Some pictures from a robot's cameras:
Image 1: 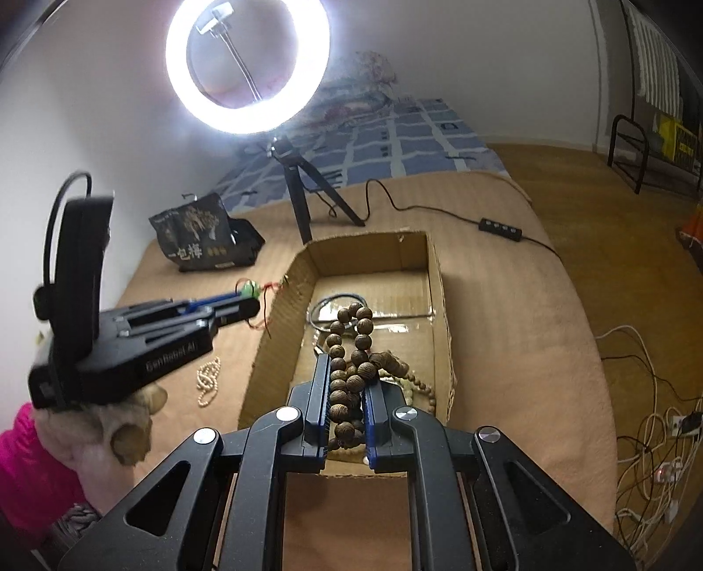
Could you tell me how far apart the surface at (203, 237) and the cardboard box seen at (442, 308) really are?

Approximately 42.8 cm

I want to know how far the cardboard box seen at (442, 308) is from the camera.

Approximately 23.8 cm

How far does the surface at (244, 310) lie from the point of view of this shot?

Approximately 19.6 cm

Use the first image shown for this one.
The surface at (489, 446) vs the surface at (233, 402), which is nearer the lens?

The surface at (489, 446)

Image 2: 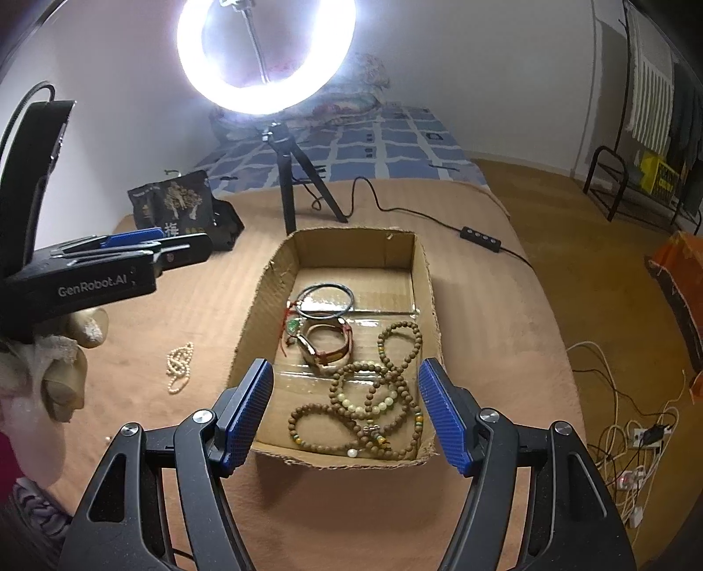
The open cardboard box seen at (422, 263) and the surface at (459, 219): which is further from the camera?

The surface at (459, 219)

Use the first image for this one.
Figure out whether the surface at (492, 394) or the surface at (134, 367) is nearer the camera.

The surface at (134, 367)

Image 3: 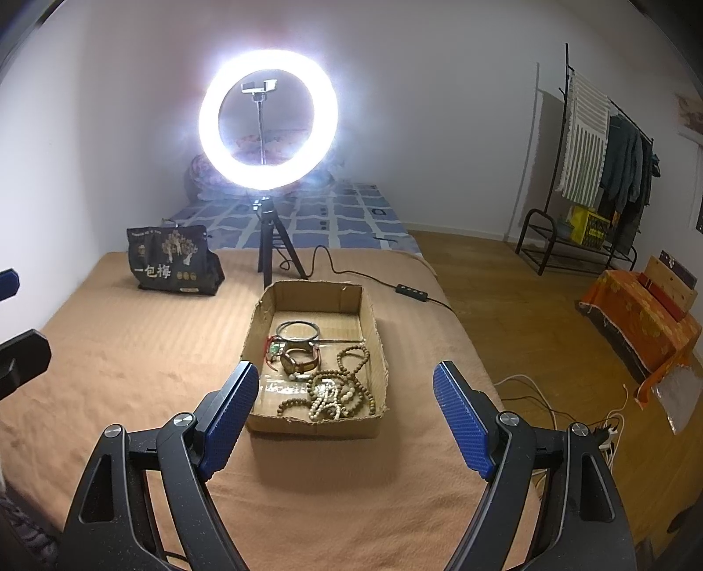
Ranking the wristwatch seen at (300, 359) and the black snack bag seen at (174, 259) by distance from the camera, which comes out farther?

The black snack bag

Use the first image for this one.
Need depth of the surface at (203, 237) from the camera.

Approximately 44.8 cm

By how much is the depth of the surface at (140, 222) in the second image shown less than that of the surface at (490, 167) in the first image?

8.6 cm

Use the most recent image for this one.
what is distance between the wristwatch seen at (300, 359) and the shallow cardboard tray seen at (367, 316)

Approximately 12.7 cm

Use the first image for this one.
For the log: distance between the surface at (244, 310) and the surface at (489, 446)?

Approximately 18.3 cm

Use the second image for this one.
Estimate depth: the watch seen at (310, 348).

Approximately 26.4 cm

